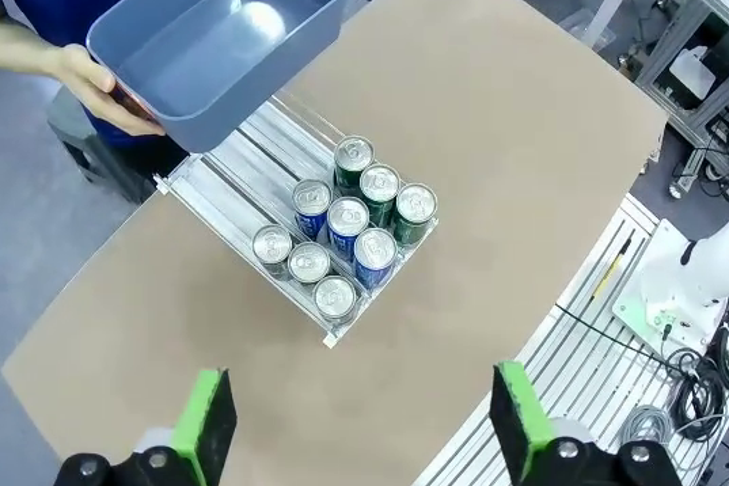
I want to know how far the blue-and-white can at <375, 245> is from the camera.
58.5 cm
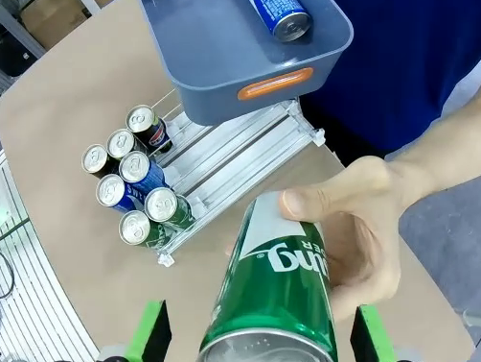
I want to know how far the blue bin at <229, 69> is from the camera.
39.4 cm
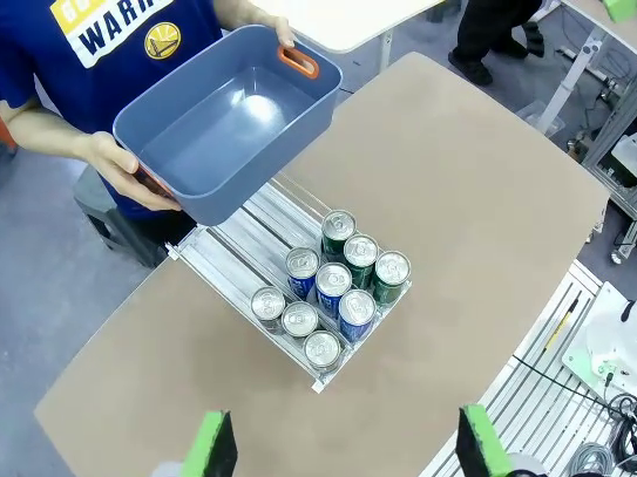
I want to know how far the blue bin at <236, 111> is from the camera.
59.4 cm
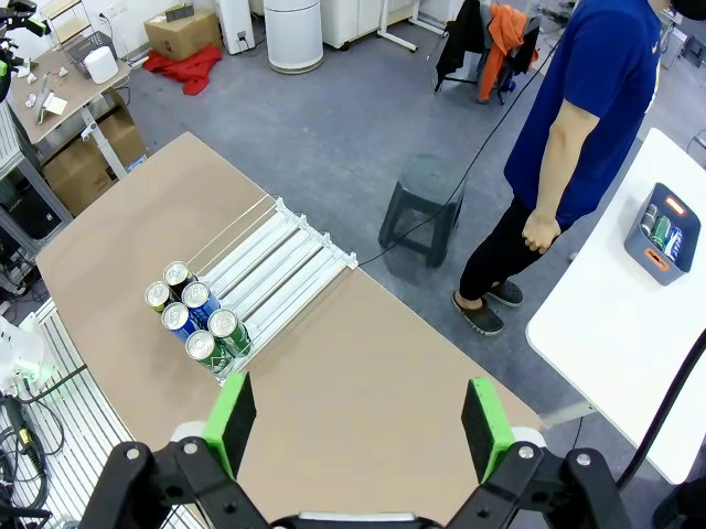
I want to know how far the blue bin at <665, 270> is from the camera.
80.0 cm
